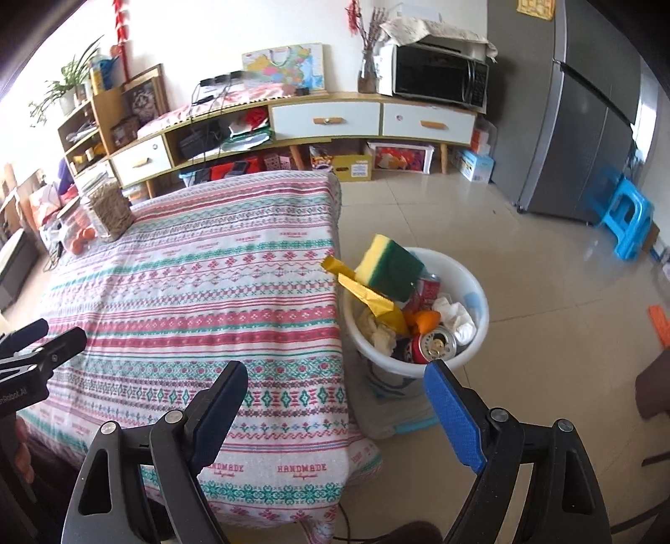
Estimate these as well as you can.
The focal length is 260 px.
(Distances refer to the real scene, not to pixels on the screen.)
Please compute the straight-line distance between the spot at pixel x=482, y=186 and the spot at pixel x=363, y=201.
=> Best guess: 70.4cm.
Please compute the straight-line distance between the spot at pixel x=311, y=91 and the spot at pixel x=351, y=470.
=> Best guess: 132.5cm.
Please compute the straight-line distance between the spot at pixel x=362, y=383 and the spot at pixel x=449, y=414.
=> Best guess: 34.2cm.
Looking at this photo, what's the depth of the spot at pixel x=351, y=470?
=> It's 18.2cm away.
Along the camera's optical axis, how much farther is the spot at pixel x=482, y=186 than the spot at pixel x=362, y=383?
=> I'd say 71.7cm.
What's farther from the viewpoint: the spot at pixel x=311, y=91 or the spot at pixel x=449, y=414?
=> Farther: the spot at pixel x=311, y=91
